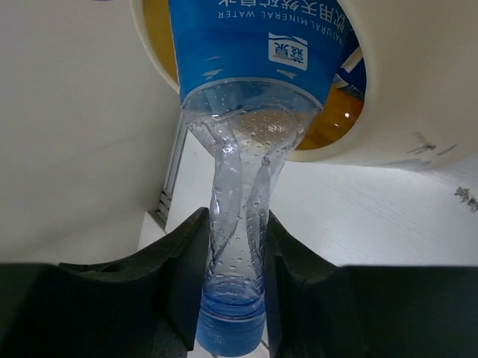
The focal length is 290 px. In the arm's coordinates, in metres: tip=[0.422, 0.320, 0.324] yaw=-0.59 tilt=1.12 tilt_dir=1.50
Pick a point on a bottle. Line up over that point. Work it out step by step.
Bottle: at (258, 63)
Going straight down, the gripper lands at: (415, 197)
Offset right in the picture ~ 0.036 m, after correcting for the viewing angle (in raw pixels, the point is left of the landing spot)
Offset up in the picture ~ 0.061 m
Picture right, in the arm's axes = (cos(yaw), sin(yaw)) = (cos(-0.59), sin(-0.59)) = (0.831, -0.556)
Picture up, in the arm's axes = (-sin(yaw), cos(yaw)) = (0.556, 0.831)
Move = offset right * picture right + offset up * picture up = 0.036 * (0.831, -0.556) + 0.061 * (0.556, 0.831) = (0.064, 0.031) m
New position = tip + move = (0.422, 0.320) + (0.064, 0.031) = (0.486, 0.351) m
Distance to move = sqrt(0.064**2 + 0.031**2) = 0.071 m
Lined up before moving (within 0.02 m)? 0.071 >= 0.02, so no
